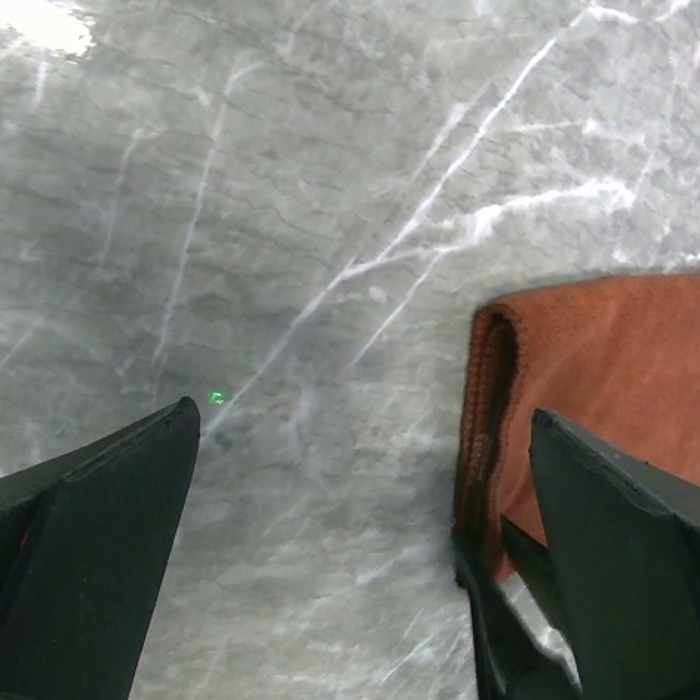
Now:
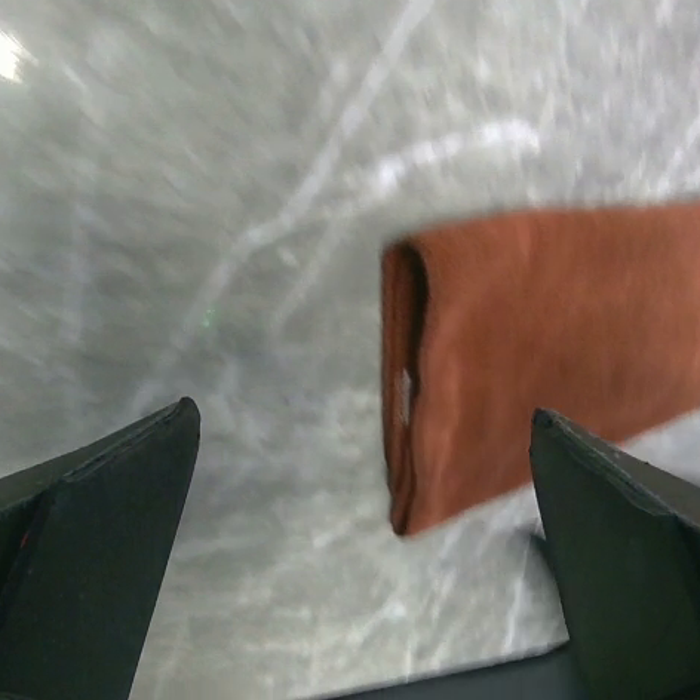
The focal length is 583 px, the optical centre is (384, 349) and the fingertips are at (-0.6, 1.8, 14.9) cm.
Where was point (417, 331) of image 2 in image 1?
[501, 397]
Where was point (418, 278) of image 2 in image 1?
[508, 344]
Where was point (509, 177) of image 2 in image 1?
[599, 233]
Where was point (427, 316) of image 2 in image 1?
[513, 382]
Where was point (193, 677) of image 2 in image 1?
out of view
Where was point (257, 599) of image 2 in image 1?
[293, 631]
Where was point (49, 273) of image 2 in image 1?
[148, 288]
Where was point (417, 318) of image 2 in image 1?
[502, 382]
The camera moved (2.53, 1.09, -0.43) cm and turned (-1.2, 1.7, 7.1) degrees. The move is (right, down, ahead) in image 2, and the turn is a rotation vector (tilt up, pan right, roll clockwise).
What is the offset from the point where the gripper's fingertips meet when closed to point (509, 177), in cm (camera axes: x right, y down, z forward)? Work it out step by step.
Match in image 1: (599, 233)
Lens distortion: small
Corrected for the turn = (599, 233) rotated by (1.2, -1.7, -7.1) degrees = (564, 197)
Shift in x = 564 − 509 = 55 px
Pixels from centre = 564 − 384 = 180 px
Depth = (focal length × move right − pixels from centre × move ahead) ÷ shift = (583 × 2.53 − 180 × (-0.43)) ÷ 55 = (1474.99 − (-77.4)) ÷ 55 = 1552.39 ÷ 55 = 28.2 cm
Right of the camera = (x − centre x) × depth ÷ focal length = (509 − 384) × 28.2 ÷ 583 = 6.0 cm
Down from the camera = (y − centre y) × depth ÷ focal length = (177 − 349) × 28.2 ÷ 583 = -8.3 cm
Offset = (right, down, depth) − fingertips = (6.0, -8.3, 28.2) − (-0.6, 1.8, 14.9) = (6.6, -10.1, 13.3) cm
Would the fingertips close on that exact spot? no
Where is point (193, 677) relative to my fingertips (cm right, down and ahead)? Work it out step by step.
Match in image 1: out of view, so can't triangulate
Depth by eye ≈ 25.8 cm
Right of the camera ≈ -8.6 cm
Down from the camera ≈ 14.7 cm
Offset = (right, down, depth) − fingertips = (-8.6, 14.7, 25.8) − (-0.6, 1.8, 14.9) = (-8.0, 12.9, 10.9) cm
Would the fingertips close on that exact spot? no
